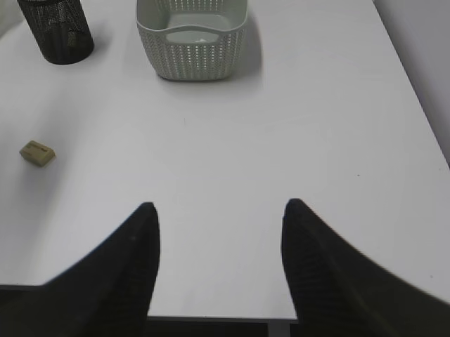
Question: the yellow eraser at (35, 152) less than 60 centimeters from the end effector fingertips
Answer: yep

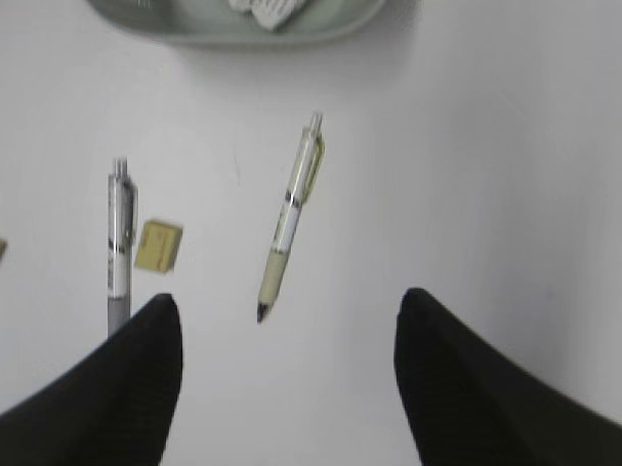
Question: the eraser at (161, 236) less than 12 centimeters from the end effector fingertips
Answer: nope

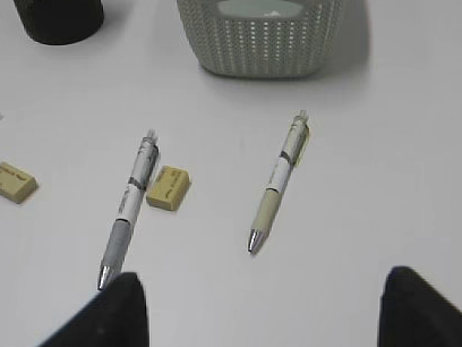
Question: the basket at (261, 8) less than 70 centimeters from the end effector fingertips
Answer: yep

